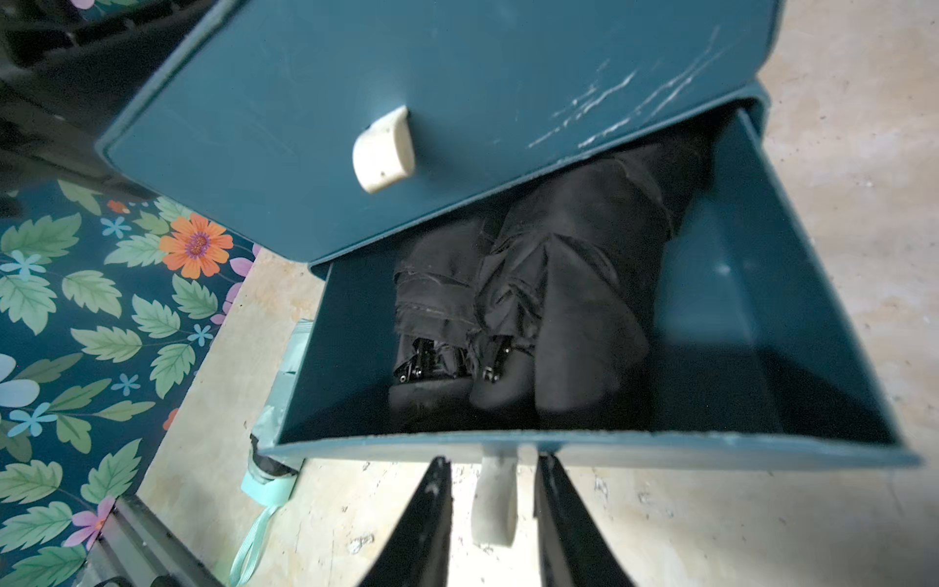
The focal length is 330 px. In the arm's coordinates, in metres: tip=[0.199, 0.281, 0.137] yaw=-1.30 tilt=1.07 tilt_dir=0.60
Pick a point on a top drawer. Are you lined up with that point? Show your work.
Top drawer: pixel (526, 84)
Spot straight below the gripper: (593, 483)
Error right in the picture ≈ 0.038 m, after correcting for the viewing angle (in raw pixels, the point is left of the landing spot)
Error up in the picture ≈ 0.079 m
Picture right, in the arm's axes = (cos(yaw), sin(yaw)) = (cos(-1.30), sin(-1.30)) = (0.267, -0.964)
Picture up, in the arm's axes = (-sin(yaw), cos(yaw)) = (0.964, 0.267)
Move = error right · picture right + error up · picture up = 0.038 · (0.267, -0.964) + 0.079 · (0.964, 0.267) = (0.086, -0.016) m
New position = tip + move = (0.199, 0.281) + (0.086, -0.016) = (0.285, 0.265) m
Distance to move = √(0.086² + (-0.016)²) = 0.087 m
Lined up (within 0.02 m)? 0.087 ≥ 0.02, so no
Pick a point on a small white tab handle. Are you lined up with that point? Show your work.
Small white tab handle: pixel (383, 149)
Spot straight below the gripper: (593, 483)
Error right in the picture ≈ 0.005 m, after correcting for the viewing angle (in raw pixels, the point is left of the landing spot)
Error up in the picture ≈ 0.063 m
Picture right, in the arm's axes = (cos(yaw), sin(yaw)) = (cos(-1.30), sin(-1.30)) = (0.267, -0.964)
Picture up, in the arm's axes = (-sin(yaw), cos(yaw)) = (0.964, 0.267)
Move = error right · picture right + error up · picture up = 0.005 · (0.267, -0.964) + 0.063 · (0.964, 0.267) = (0.062, 0.012) m
New position = tip + move = (0.199, 0.281) + (0.062, 0.012) = (0.261, 0.293) m
Distance to move = √(0.062² + 0.012²) = 0.063 m
Lined up (within 0.02 m)? 0.063 ≥ 0.02, so no
